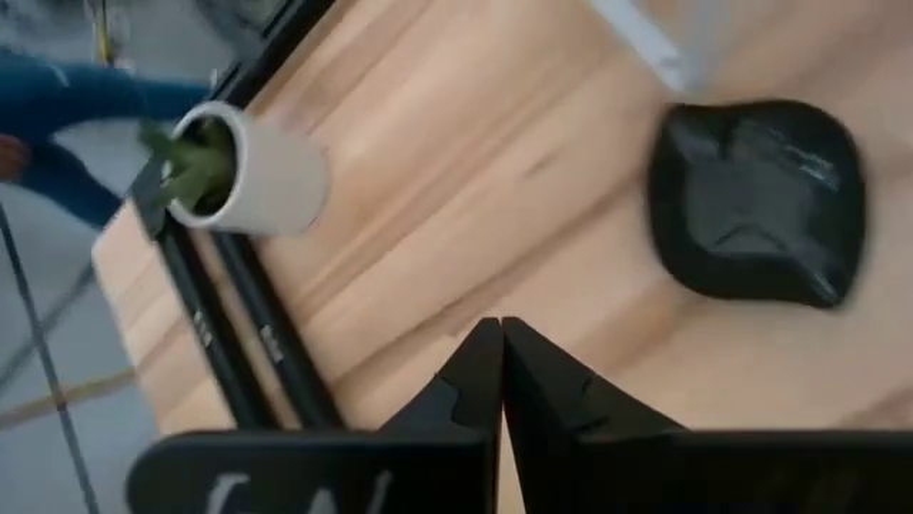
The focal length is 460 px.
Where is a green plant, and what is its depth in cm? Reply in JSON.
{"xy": [194, 167], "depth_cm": 26.8}
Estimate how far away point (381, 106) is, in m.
0.316
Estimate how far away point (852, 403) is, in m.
0.203
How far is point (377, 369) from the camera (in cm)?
31.1
